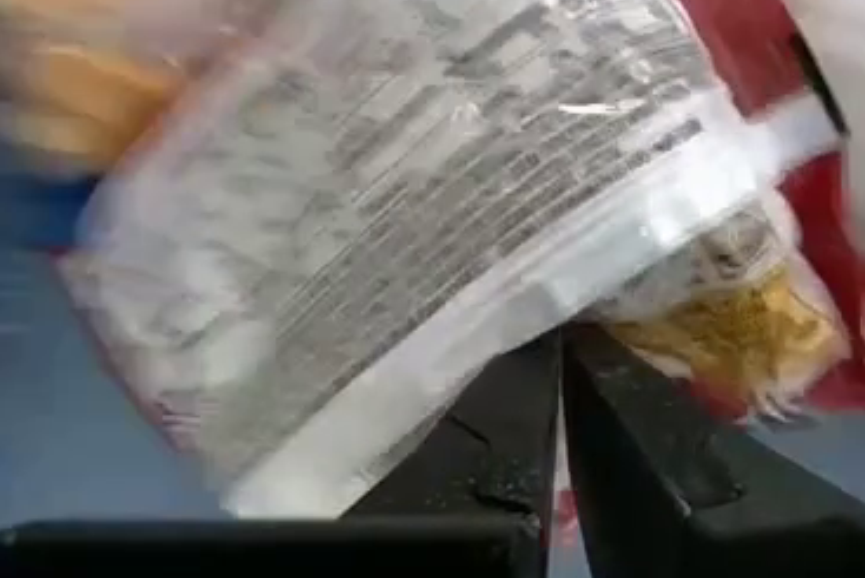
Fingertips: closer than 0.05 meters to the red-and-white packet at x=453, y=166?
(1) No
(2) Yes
2
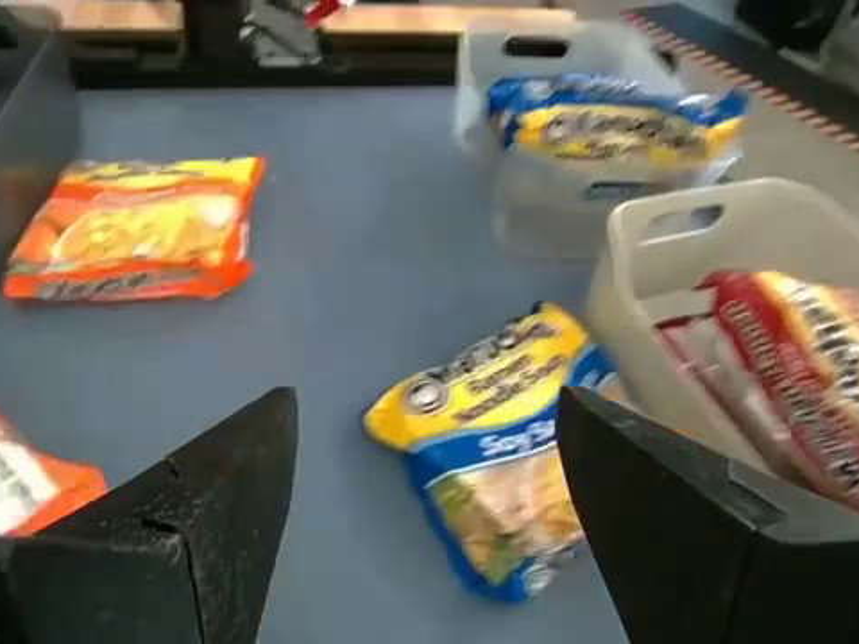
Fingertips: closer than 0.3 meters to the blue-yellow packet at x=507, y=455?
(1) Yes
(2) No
1
